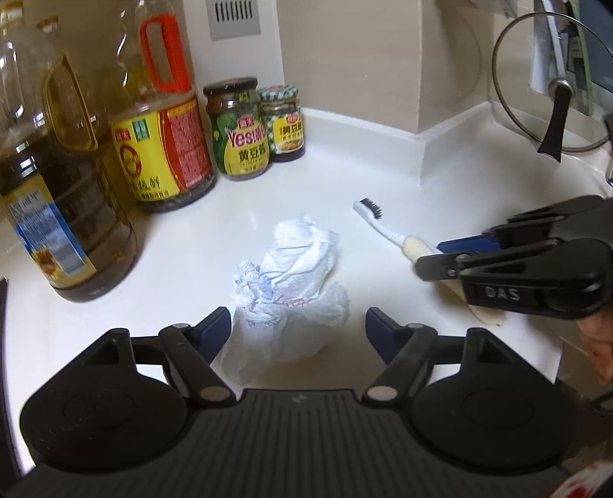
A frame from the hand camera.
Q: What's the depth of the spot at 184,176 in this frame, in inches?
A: Roughly 11.5 in.
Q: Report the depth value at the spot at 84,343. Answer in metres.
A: Roughly 0.175 m.
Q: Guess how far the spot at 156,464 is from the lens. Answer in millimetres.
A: Roughly 36 mm.
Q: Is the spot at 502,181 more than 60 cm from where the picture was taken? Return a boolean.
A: False
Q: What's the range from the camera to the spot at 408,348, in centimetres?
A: Roughly 8.4 cm.
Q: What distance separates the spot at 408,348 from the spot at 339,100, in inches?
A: Roughly 13.4 in.
